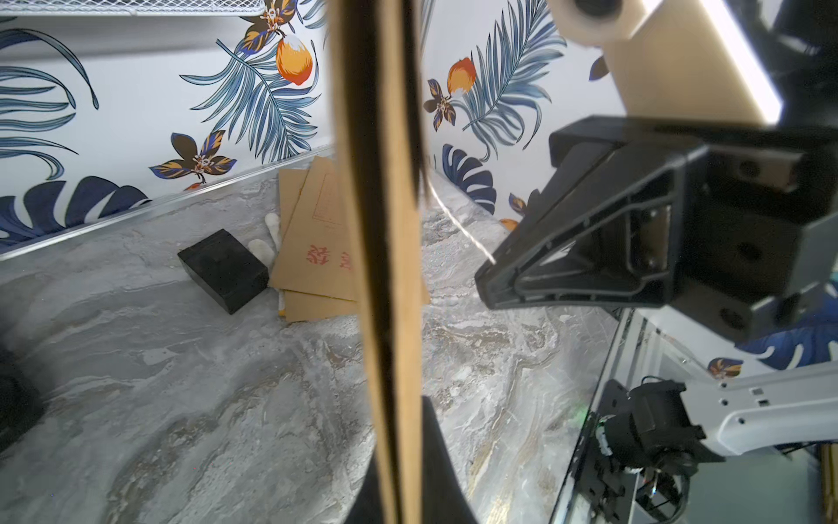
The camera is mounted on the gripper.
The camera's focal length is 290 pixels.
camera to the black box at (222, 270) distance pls 410 millimetres.
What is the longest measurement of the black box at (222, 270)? 109 millimetres.
